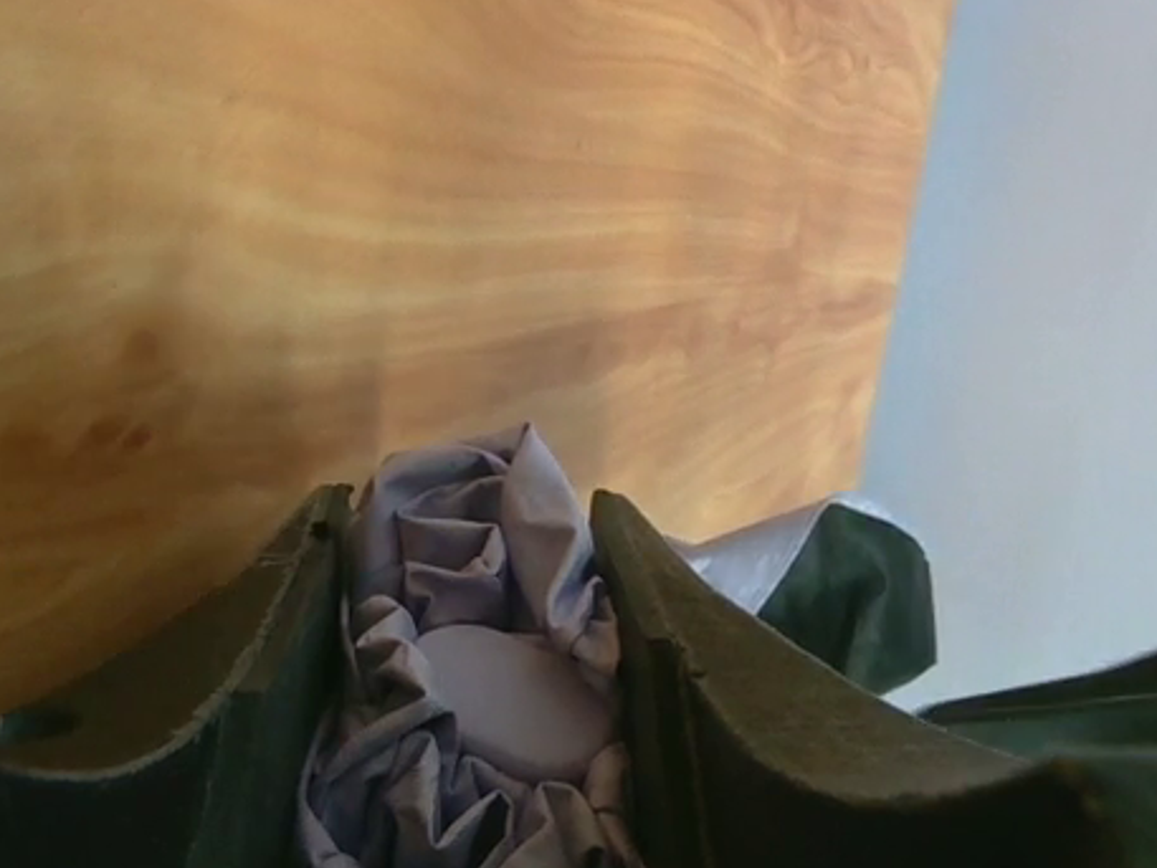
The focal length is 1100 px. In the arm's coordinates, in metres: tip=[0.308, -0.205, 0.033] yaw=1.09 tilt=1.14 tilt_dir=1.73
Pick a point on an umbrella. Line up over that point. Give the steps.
Umbrella: pixel (477, 687)
Where the gripper would land: (305, 466)
Offset right in the image ~ -0.033 m, ignoring height (the point only appears right of the landing spot because of the viewpoint)
Offset up in the image ~ -0.002 m
Image right, in the arm's axes = (cos(yaw), sin(yaw)) = (cos(1.09), sin(1.09)) = (0.462, 0.887)
Image up, in the arm's axes = (-sin(yaw), cos(yaw)) = (-0.887, 0.462)
Move = offset right * image right + offset up * image up = -0.033 * (0.462, 0.887) + (-0.002) * (-0.887, 0.462) = (-0.013, -0.030) m
New position = tip + move = (0.308, -0.205) + (-0.013, -0.030) = (0.295, -0.235) m
Length of the move = sqrt((-0.013)**2 + (-0.030)**2) = 0.033 m
Lined up before moving (within 0.02 m)? 0.033 >= 0.02, so no
